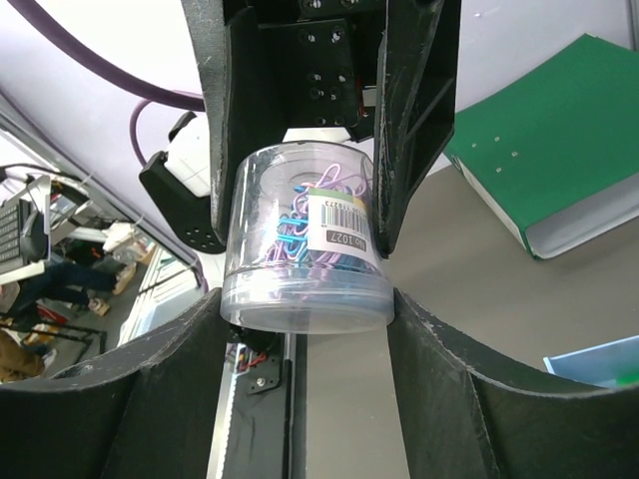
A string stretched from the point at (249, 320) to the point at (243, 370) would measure 0.629 meters.
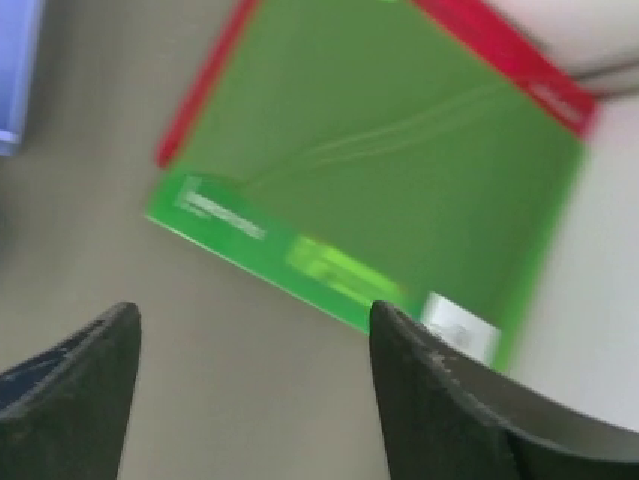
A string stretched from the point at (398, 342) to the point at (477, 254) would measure 0.378 meters.
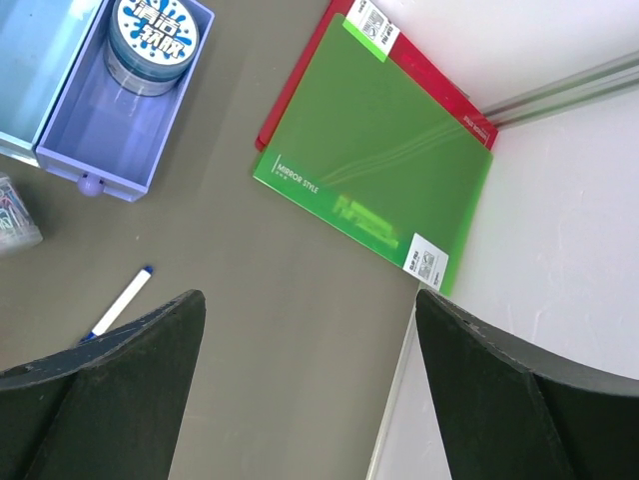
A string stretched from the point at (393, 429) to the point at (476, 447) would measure 0.466 meters.
